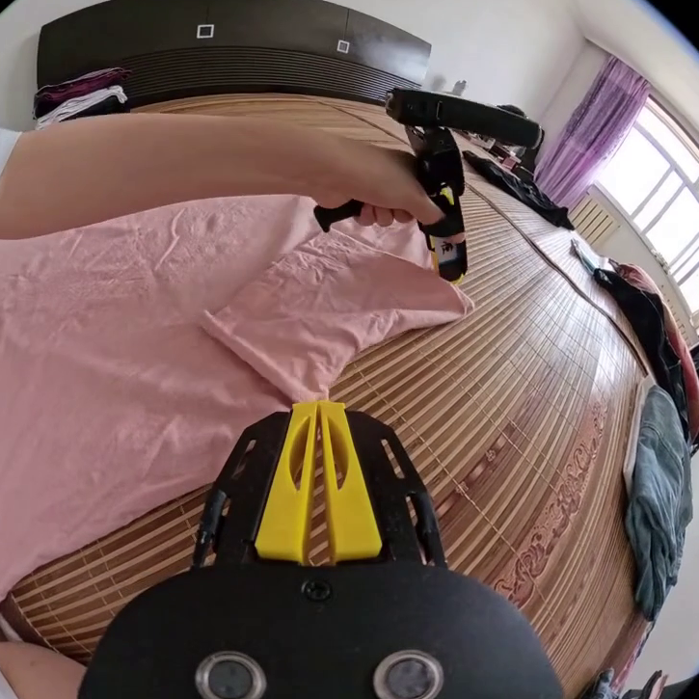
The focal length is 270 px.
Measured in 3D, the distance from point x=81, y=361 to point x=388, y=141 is 83.3 cm.
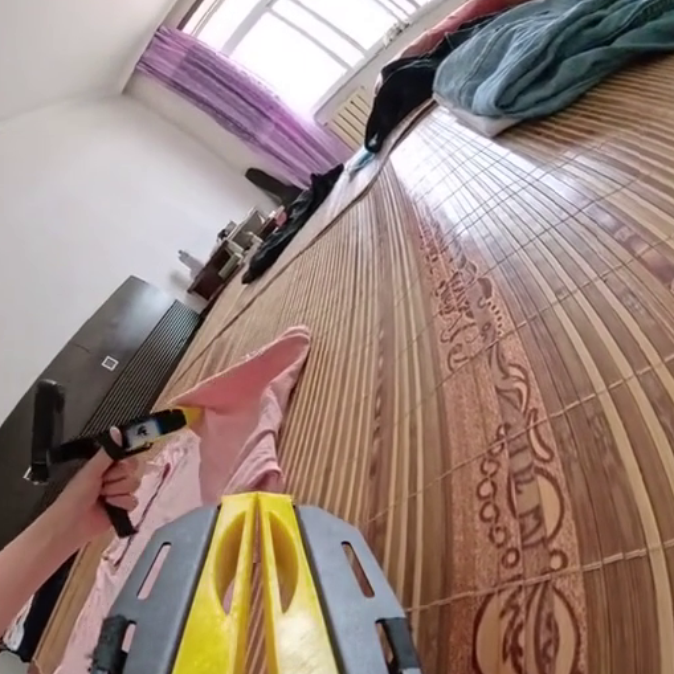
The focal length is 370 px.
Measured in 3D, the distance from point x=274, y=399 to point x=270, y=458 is 10.8 cm.
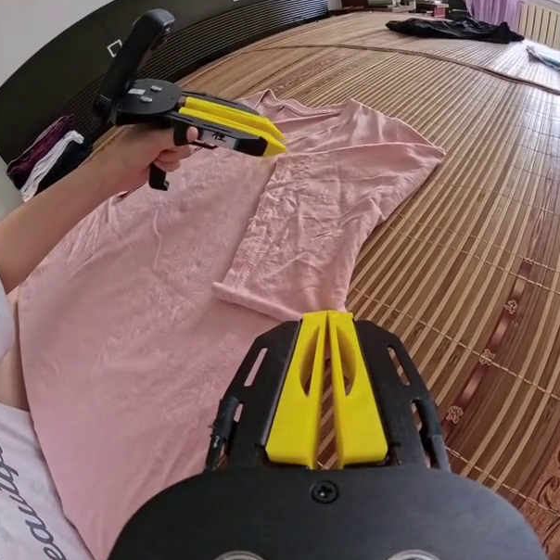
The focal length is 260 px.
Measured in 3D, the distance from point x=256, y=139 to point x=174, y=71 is 138.9 cm.
